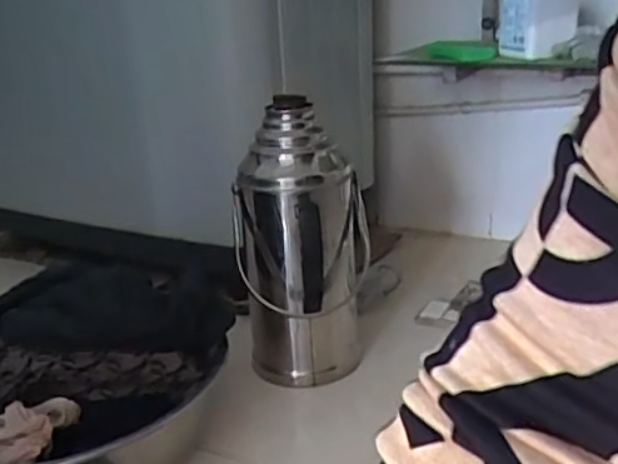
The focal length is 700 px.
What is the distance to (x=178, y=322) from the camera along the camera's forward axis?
2.550 ft

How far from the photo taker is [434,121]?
1402mm

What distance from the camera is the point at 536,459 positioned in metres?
0.223

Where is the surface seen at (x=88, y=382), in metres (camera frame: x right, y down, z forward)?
(-0.238, 0.162, 0.750)

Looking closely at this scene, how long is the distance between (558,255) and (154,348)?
61.8 cm

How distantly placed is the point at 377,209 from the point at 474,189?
0.203m

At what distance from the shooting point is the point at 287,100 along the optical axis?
874 mm

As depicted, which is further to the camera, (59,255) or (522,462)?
(59,255)

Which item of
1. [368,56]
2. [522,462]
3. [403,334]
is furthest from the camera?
[368,56]

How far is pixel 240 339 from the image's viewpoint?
115.0cm

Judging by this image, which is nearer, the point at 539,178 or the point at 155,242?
the point at 155,242

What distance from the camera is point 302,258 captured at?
0.896 meters

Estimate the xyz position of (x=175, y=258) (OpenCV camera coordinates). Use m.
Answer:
(-0.229, 0.045, 1.204)

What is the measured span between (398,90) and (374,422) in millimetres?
724

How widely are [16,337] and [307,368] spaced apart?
1.256 ft

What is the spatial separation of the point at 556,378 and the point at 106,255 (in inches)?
46.72

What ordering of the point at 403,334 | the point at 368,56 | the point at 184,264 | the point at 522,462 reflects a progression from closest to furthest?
the point at 522,462
the point at 403,334
the point at 184,264
the point at 368,56

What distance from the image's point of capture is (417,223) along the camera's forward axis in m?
1.490

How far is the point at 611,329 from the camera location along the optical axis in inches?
8.21

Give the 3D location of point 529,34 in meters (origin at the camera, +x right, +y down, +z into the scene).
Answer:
(0.307, -0.275, 0.989)

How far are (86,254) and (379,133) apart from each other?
2.091 ft

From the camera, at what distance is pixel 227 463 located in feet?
2.715
